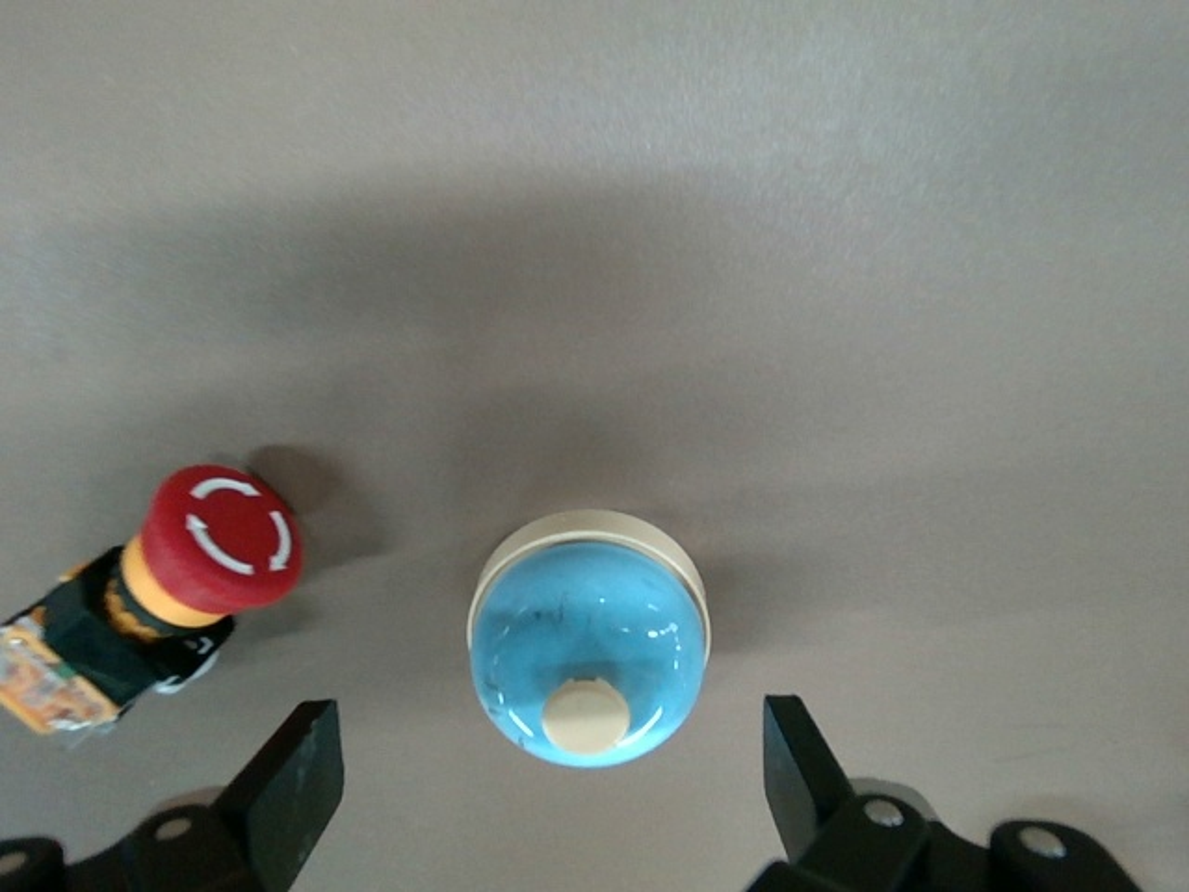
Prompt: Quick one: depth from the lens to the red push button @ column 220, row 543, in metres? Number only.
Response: 0.165

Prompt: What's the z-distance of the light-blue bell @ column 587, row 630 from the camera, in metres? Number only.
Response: 0.162

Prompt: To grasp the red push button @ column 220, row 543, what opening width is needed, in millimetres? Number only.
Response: 35

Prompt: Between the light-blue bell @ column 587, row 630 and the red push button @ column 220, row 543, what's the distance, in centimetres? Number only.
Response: 8.7

